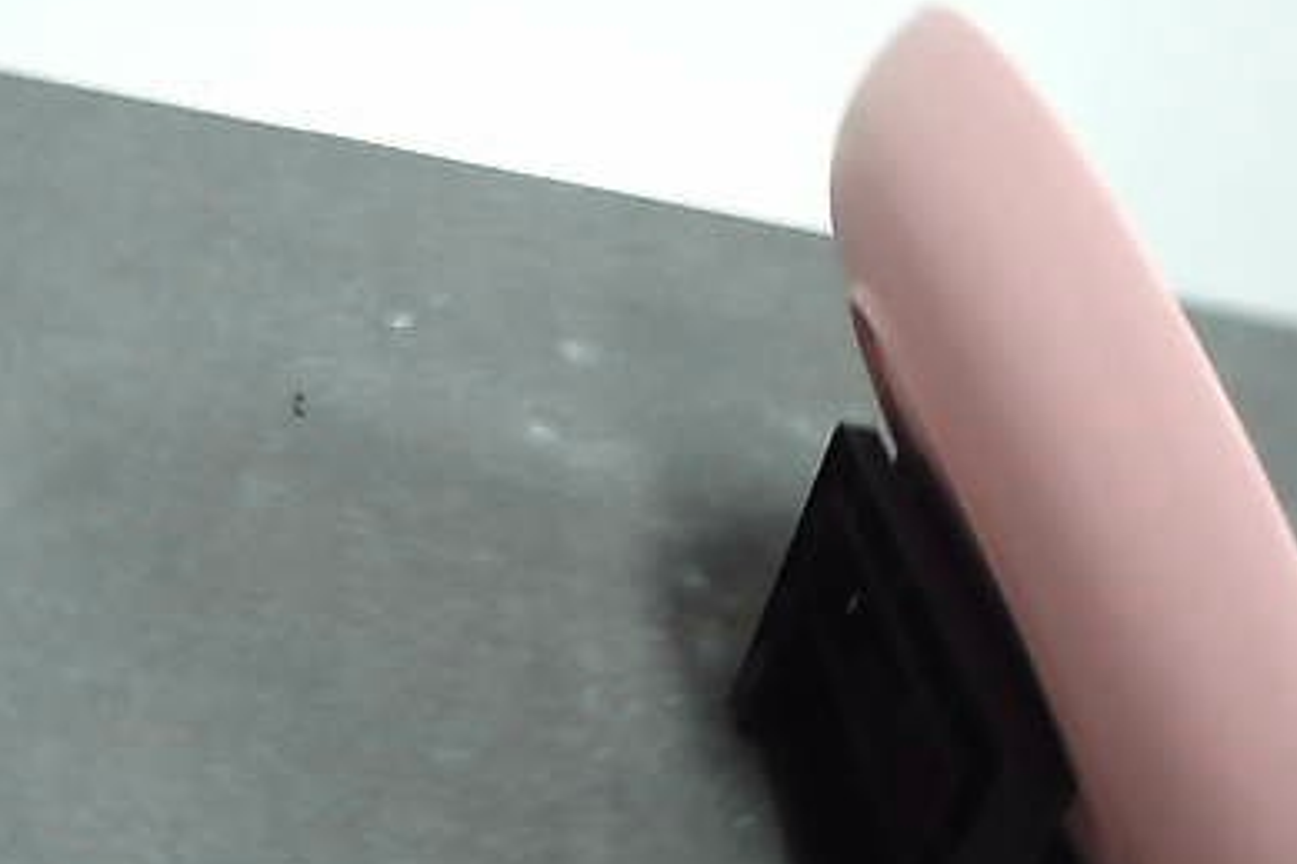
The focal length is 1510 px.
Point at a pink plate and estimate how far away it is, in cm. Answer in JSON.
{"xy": [1028, 345], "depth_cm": 20.2}
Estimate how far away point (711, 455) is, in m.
0.49
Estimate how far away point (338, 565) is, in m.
0.39
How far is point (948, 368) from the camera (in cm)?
21.8
